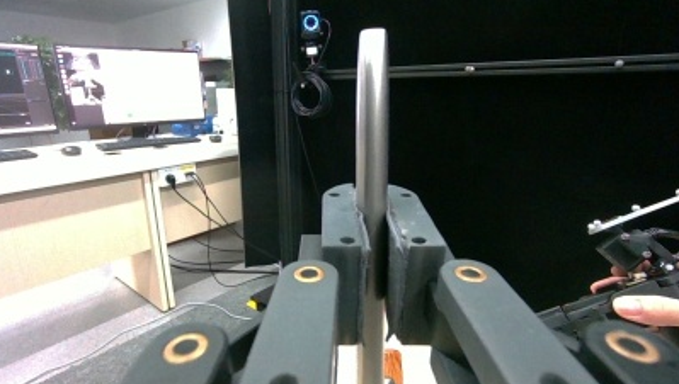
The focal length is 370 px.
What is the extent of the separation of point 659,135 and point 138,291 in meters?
2.158

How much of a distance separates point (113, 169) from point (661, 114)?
5.716 ft

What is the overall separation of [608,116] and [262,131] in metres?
1.192

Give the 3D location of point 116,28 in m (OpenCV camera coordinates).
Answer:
(-3.531, -2.601, 5.738)

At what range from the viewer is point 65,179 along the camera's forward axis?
1.280 metres

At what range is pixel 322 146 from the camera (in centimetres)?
154.3

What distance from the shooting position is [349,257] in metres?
0.079

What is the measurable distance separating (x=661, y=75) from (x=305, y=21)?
1.098 m

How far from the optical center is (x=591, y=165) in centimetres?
102.4

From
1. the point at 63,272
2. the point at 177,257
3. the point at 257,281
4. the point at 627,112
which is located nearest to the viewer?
the point at 627,112

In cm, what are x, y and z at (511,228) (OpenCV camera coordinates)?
(55.4, 11.8, 118.7)

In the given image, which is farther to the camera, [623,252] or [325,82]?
[325,82]

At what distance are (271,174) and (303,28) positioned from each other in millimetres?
618

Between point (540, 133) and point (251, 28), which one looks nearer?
point (540, 133)

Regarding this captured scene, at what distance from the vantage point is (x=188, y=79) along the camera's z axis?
74.06 inches

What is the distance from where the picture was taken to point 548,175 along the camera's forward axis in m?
1.092

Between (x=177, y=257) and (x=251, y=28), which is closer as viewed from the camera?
(x=251, y=28)

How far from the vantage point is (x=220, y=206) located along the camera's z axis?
182.9 centimetres

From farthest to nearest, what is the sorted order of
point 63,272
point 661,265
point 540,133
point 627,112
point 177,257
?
point 177,257
point 63,272
point 540,133
point 627,112
point 661,265

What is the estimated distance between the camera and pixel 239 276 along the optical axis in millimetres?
2041

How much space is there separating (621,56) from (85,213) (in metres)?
1.780

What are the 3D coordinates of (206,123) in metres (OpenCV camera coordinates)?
(-0.744, -0.386, 2.048)

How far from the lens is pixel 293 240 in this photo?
1697 millimetres
